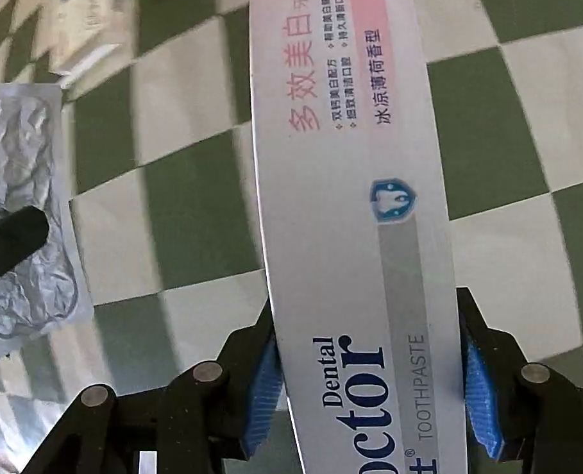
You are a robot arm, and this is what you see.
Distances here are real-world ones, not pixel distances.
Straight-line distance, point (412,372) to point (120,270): 0.206 meters.
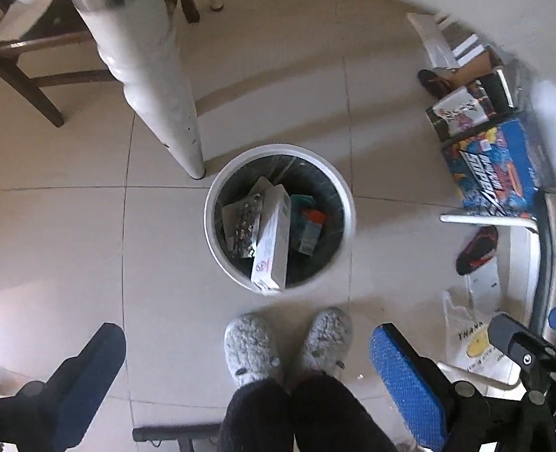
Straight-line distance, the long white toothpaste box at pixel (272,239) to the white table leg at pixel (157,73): 0.295 meters.
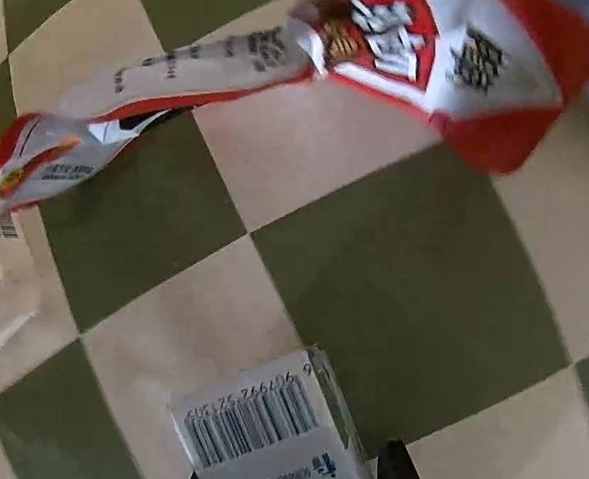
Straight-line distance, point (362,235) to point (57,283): 0.112 meters.
